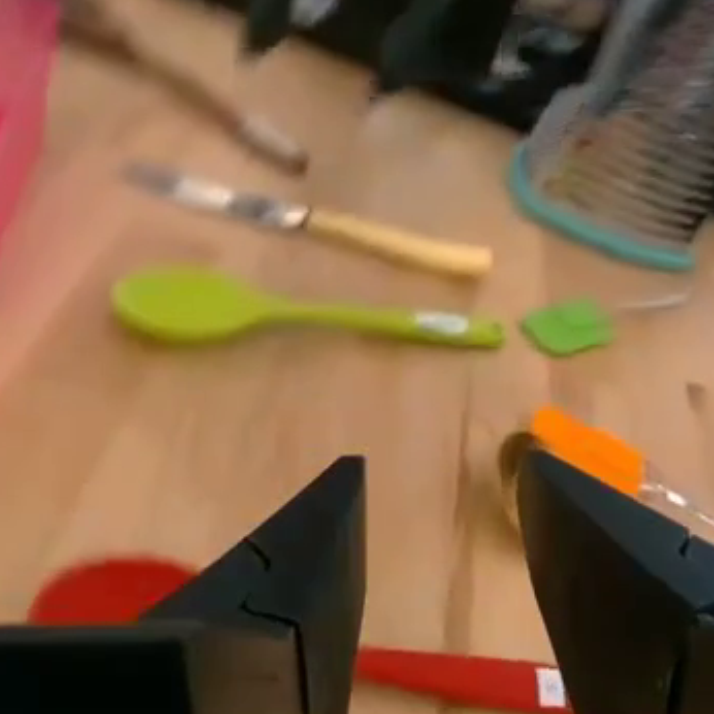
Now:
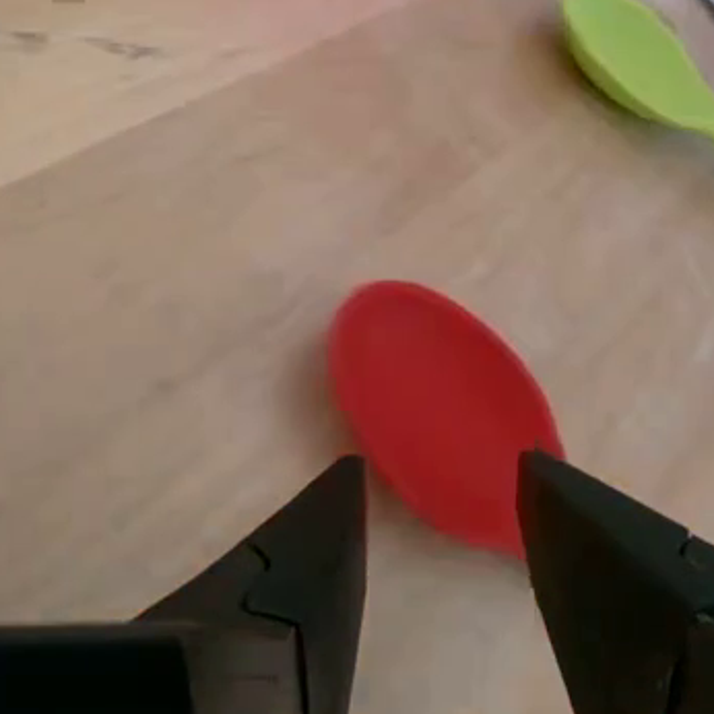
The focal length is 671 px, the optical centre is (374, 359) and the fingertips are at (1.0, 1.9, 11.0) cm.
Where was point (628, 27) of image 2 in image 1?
[176, 288]
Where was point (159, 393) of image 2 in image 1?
out of view
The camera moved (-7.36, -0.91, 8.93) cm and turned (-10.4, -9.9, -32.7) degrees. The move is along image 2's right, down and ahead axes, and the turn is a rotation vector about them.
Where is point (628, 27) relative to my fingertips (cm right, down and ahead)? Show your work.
In image 1: (176, 288)
Lens distortion: small
Corrected for the turn = (176, 288) rotated by (10.4, 9.9, 32.7) degrees = (389, 104)
Parallax in x = 389 − 628 = -239 px
Pixels from centre = 389 − 374 = 15 px
Depth = (focal length × move right − pixels from centre × move ahead) ÷ parallax = (671 × (-7.36) − 15 × 8.93) ÷ (-239) = (-4938.56 − 133.95) ÷ (-239) = -5072.51 ÷ (-239) = 21.2 cm
Right of the camera = (x − centre x) × depth ÷ focal length = (628 − 374) × 21.2 ÷ 671 = 8.0 cm
Down from the camera = (y − centre y) × depth ÷ focal length = (27 − 359) × 21.2 ÷ 671 = -10.5 cm
From the fingertips = (right, down, depth) − fingertips = (8.0, -10.5, 21.2) − (1.0, 1.9, 11.0) = (7.0, -12.4, 10.2) cm
Is that point where the fingertips would close? no
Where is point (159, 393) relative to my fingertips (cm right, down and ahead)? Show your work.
In image 1: out of view, so can't triangulate
Depth ≈ 11.9 cm
Right of the camera = (x − centre x) × depth ÷ focal length = (159 − 374) × 11.9 ÷ 671 = -3.8 cm
Down from the camera = (y − centre y) × depth ÷ focal length = (393 − 359) × 11.9 ÷ 671 = 0.6 cm
From the fingertips = (right, down, depth) − fingertips = (-3.8, 0.6, 11.9) − (1.0, 1.9, 11.0) = (-4.8, -1.3, 0.9) cm
Is that point where the fingertips would close? maybe
